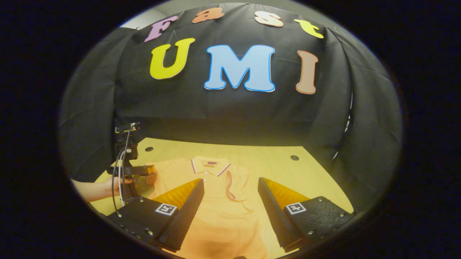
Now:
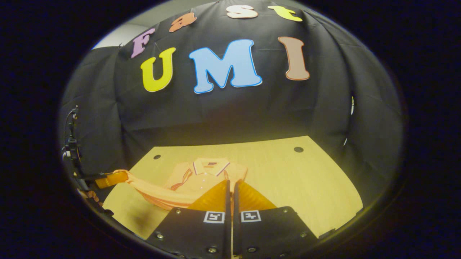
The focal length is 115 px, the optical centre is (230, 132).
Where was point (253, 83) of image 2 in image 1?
[265, 89]
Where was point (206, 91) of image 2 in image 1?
[217, 88]
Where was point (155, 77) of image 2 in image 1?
[165, 65]
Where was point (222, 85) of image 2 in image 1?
[234, 85]
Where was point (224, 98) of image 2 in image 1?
[233, 98]
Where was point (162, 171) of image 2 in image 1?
[155, 166]
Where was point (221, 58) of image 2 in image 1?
[240, 59]
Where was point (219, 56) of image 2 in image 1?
[238, 56]
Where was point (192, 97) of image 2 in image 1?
[200, 92]
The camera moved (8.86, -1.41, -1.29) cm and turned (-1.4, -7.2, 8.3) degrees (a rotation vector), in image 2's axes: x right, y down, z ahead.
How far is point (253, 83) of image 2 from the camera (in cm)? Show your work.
Match in image 1: (265, 89)
Lens distortion: too large to triangulate
Estimated depth ≈ 50.8 cm
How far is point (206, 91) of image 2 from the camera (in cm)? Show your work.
Match in image 1: (217, 88)
Lens distortion: too large to triangulate
Estimated depth ≈ 54.1 cm
